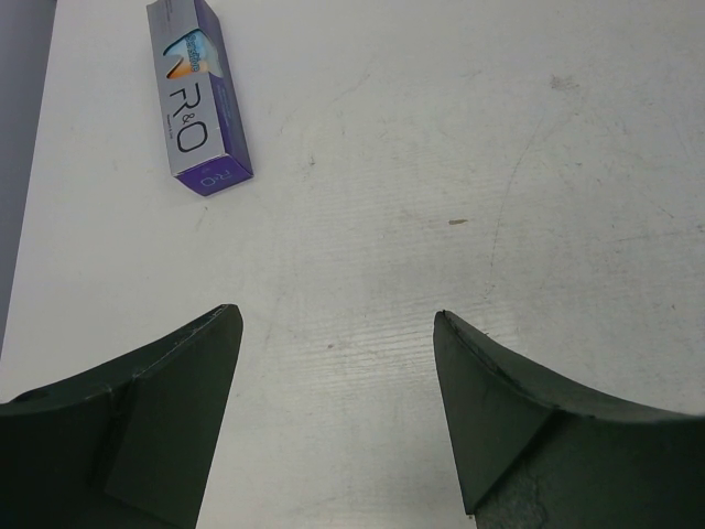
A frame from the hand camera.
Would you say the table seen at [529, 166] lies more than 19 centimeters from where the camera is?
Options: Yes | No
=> Yes
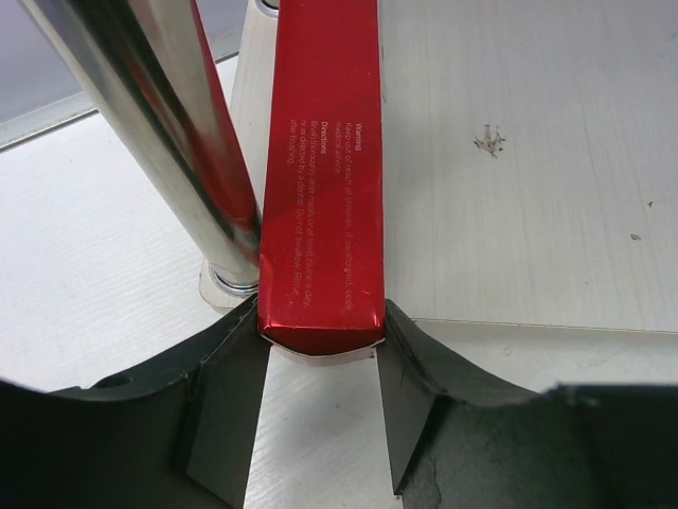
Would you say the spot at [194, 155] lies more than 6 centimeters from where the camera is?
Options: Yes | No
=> Yes
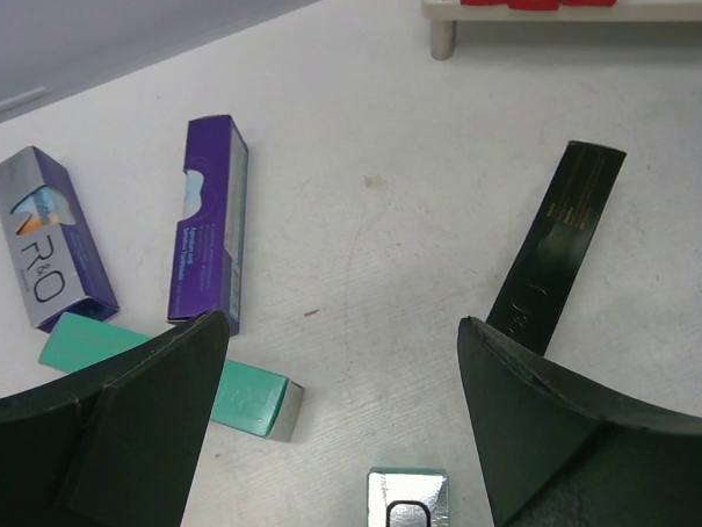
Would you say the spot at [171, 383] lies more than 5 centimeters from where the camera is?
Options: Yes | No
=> Yes
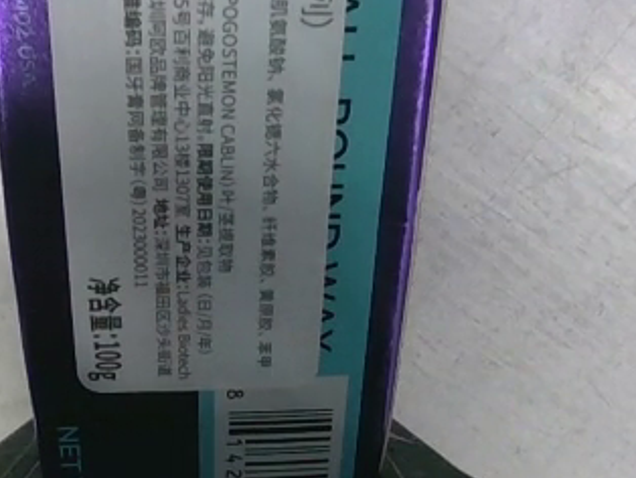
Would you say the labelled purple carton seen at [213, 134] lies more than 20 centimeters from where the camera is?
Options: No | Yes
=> No
